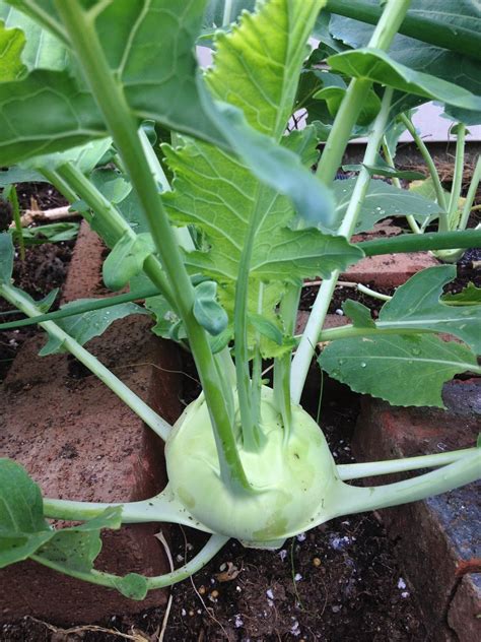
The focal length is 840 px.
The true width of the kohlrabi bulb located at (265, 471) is 3.2 inches.
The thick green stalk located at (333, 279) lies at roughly 20.0 inches from the camera.
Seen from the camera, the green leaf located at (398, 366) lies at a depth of 20.2 inches.
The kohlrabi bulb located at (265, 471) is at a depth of 17.3 inches.
